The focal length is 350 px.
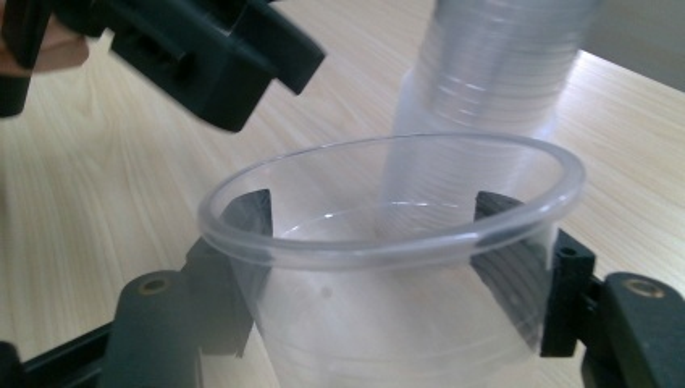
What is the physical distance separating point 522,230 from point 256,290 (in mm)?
53

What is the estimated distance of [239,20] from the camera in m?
0.15

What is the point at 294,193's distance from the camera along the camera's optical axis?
0.15 metres

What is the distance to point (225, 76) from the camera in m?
0.09

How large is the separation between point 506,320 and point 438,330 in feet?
0.05

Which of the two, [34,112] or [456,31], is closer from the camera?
[456,31]

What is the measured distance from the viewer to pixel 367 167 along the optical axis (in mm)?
165

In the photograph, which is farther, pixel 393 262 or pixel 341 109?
pixel 341 109

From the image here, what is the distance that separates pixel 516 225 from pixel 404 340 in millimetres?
30

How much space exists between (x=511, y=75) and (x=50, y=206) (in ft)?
0.89

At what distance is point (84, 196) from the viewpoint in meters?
0.23

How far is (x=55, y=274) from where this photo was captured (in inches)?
7.53

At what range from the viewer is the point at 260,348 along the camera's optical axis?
0.17m

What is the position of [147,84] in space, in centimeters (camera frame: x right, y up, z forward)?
(-18.2, 10.2, 32.7)

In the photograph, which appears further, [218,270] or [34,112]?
[34,112]

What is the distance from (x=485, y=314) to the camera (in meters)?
0.07

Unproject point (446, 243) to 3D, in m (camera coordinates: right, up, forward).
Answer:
(0.018, -0.009, 0.061)
